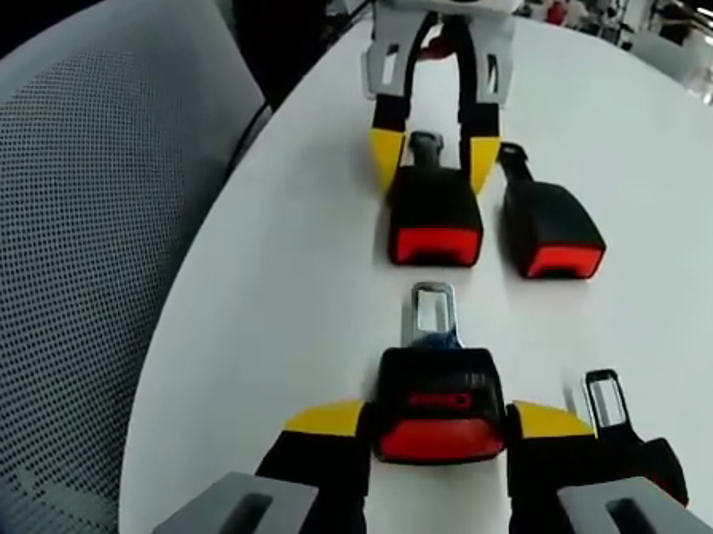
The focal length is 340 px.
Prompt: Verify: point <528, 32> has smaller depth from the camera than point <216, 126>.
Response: Nope.

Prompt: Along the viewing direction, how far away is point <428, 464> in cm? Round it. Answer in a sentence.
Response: It's about 12 centimeters away.

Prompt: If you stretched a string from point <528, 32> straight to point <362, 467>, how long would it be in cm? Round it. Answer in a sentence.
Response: That's roughly 116 centimeters.

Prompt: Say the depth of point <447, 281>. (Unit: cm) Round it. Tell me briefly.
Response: 18 centimeters.

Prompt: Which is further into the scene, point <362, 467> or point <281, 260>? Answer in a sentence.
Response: The more distant is point <281, 260>.

